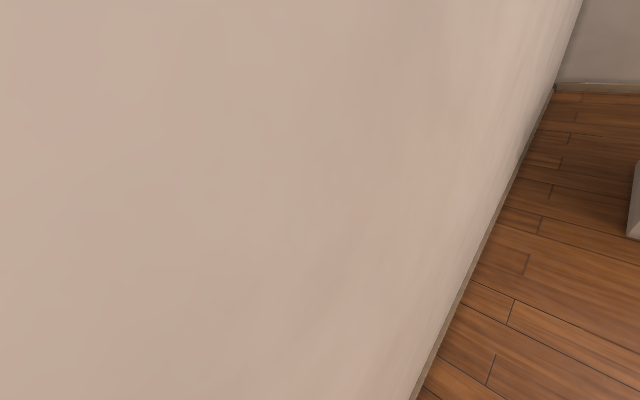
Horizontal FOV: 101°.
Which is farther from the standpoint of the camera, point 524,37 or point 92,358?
point 524,37

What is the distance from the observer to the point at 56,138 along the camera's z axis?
0.073m

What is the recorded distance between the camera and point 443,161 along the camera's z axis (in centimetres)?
37.4

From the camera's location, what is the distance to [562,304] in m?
1.092

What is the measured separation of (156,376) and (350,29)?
20.2 cm

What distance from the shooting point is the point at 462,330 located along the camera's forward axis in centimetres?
112.2

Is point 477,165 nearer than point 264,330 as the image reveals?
No

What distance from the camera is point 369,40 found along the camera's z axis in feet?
0.541

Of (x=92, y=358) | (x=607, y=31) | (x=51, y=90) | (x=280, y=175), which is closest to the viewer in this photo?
(x=51, y=90)

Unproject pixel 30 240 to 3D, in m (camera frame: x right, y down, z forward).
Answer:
(-0.083, 0.012, 0.076)

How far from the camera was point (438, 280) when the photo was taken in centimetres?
66.6

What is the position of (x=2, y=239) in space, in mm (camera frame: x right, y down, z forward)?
(-86, 11, 71)

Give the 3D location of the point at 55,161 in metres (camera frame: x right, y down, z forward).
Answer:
(-0.075, -0.011, 0.075)

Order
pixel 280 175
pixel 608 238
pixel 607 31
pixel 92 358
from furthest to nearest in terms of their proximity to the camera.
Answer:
pixel 607 31
pixel 608 238
pixel 280 175
pixel 92 358

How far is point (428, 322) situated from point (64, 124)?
872 mm

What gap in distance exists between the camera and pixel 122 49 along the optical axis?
7.8 cm

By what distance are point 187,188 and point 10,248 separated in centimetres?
5.0

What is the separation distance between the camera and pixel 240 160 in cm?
12.0

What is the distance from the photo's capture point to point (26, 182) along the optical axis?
0.235 feet

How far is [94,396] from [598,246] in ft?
5.777

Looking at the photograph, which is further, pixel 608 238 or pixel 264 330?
pixel 608 238

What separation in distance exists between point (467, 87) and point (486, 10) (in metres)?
0.085

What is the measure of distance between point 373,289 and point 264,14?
0.942 feet
